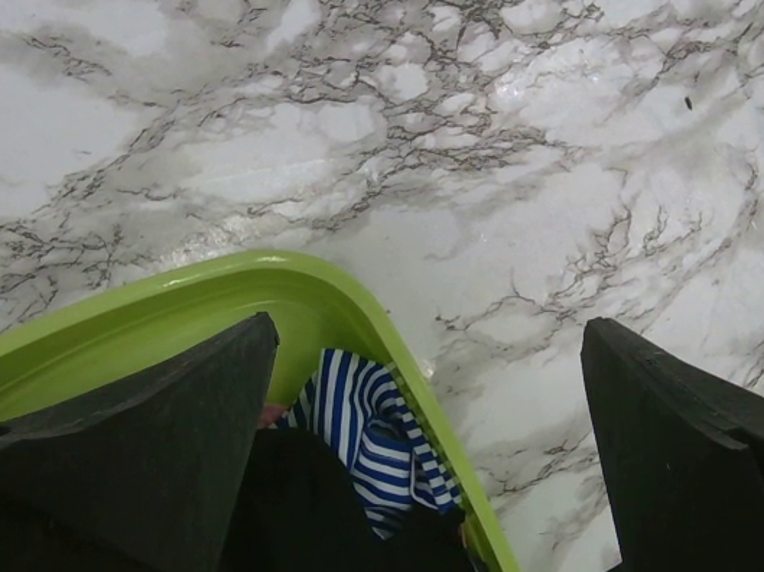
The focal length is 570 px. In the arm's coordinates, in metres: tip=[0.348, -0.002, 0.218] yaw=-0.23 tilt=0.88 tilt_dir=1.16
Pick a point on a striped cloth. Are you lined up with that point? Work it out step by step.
Striped cloth: at (353, 406)
Spot straight below the gripper: (371, 290)
Gap right in the picture ≈ -0.013 m
Gap up in the picture ≈ -0.059 m
Picture right, in the arm's axes = (cos(yaw), sin(yaw)) = (cos(-0.23), sin(-0.23)) = (0.974, -0.228)
Picture up, in the arm's axes = (-sin(yaw), cos(yaw)) = (0.228, 0.974)
Move = gap right * picture right + gap up * picture up = -0.013 * (0.974, -0.228) + (-0.059) * (0.228, 0.974) = (-0.026, -0.055) m
Target = tip + move = (0.348, -0.002) + (-0.026, -0.055) = (0.322, -0.057) m
Distance to move = sqrt((-0.026)^2 + (-0.055)^2) = 0.061 m
Lined up (within 0.02 m)? 0.061 >= 0.02, so no
